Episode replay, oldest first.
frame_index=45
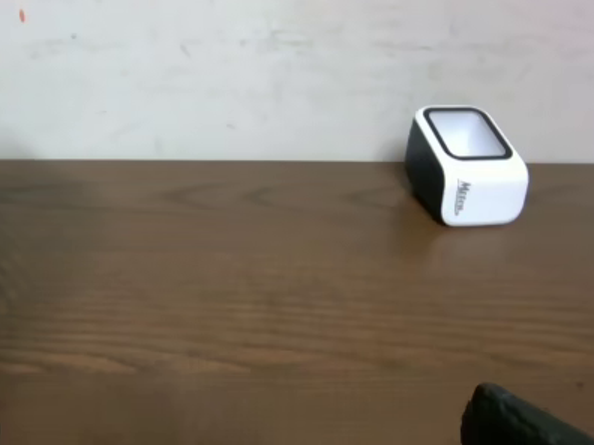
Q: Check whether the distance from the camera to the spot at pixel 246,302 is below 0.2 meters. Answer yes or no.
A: no
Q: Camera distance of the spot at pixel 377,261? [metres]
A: 0.448
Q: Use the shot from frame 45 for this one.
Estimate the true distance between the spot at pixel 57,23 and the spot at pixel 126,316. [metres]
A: 0.357
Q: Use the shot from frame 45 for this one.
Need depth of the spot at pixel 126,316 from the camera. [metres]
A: 0.353
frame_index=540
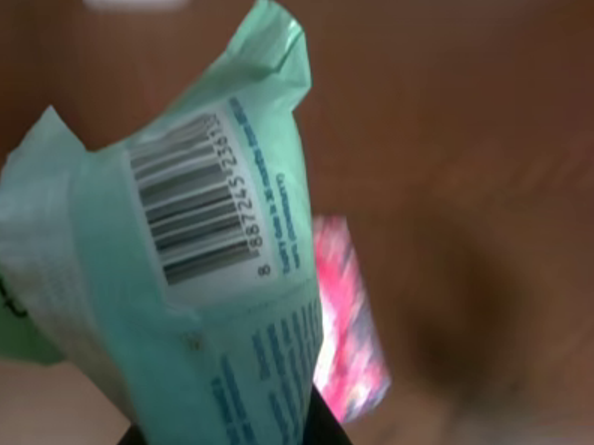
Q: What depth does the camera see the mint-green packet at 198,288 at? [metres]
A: 0.061
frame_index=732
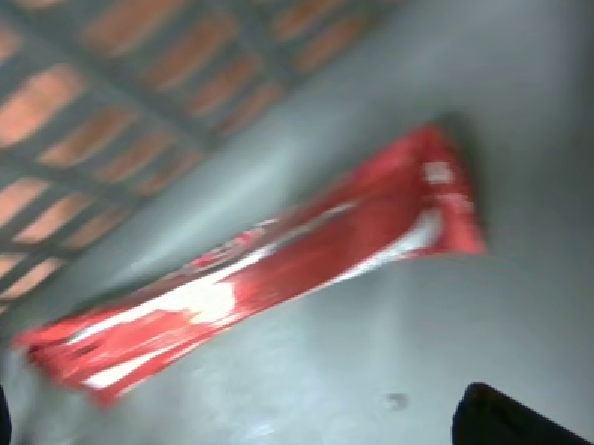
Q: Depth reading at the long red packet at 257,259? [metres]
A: 0.183
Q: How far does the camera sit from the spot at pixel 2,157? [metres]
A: 0.115
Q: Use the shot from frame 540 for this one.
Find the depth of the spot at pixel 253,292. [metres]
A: 0.064
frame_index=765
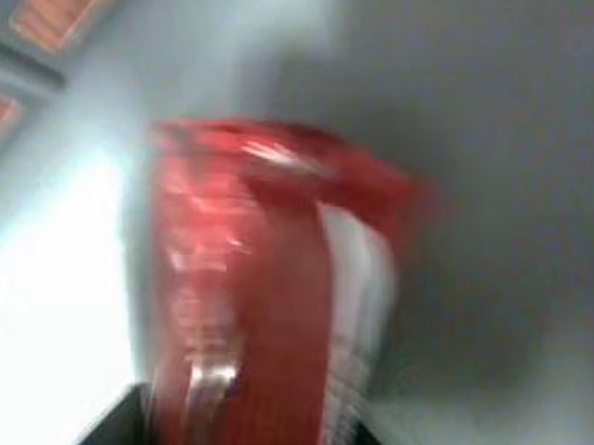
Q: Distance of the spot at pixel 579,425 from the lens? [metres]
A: 0.107
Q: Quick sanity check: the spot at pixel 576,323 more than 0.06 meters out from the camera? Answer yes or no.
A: yes
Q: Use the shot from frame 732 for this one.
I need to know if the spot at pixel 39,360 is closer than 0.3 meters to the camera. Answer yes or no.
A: yes
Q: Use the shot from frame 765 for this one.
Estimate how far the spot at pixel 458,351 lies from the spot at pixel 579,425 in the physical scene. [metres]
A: 0.029
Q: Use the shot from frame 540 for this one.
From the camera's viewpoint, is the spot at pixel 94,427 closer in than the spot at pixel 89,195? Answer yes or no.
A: no
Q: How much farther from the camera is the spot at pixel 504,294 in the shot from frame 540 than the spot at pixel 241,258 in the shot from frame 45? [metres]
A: 0.078
